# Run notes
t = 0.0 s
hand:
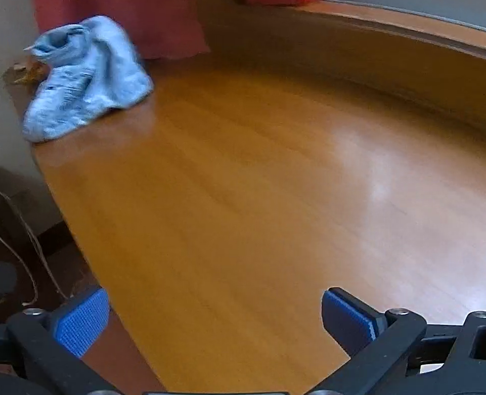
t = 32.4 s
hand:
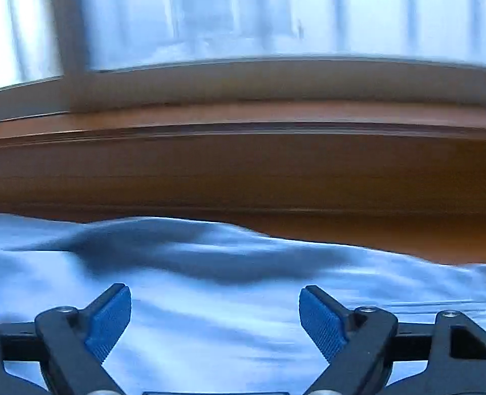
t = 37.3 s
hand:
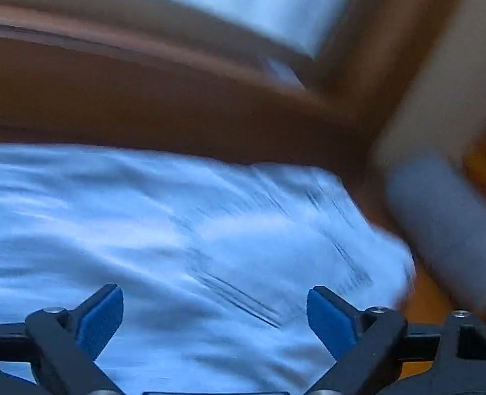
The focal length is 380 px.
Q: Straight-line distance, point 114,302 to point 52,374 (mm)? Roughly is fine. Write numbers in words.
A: fifty-one millimetres
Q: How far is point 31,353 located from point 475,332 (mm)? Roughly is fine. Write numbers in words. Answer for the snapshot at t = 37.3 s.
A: one hundred eight millimetres
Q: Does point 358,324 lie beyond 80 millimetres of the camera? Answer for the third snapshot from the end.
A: yes
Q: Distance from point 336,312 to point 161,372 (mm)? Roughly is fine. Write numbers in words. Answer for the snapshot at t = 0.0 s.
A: one hundred fifty-six millimetres
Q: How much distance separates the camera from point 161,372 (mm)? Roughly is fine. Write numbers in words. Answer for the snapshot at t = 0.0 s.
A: two hundred twenty millimetres
